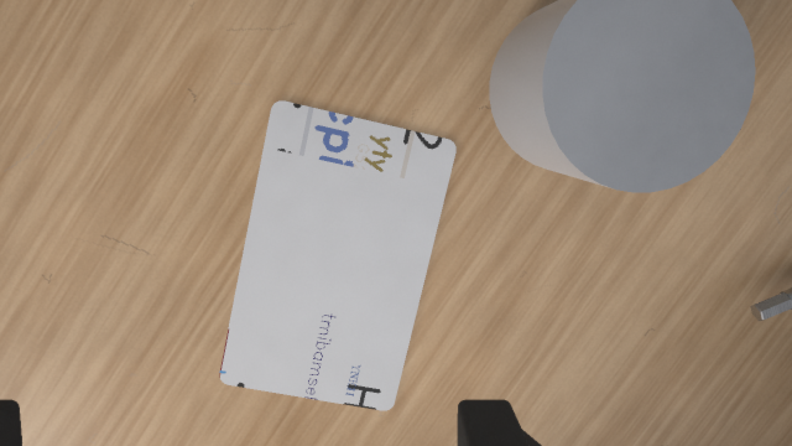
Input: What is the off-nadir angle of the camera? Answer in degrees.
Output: 12
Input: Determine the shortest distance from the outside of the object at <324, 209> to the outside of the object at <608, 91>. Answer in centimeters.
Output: 1.3
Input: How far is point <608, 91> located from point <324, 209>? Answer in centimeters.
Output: 8.4
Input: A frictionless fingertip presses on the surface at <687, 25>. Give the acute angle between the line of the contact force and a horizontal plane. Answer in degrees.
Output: 90
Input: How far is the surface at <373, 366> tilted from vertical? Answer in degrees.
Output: 90
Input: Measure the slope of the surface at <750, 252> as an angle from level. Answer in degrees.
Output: 0
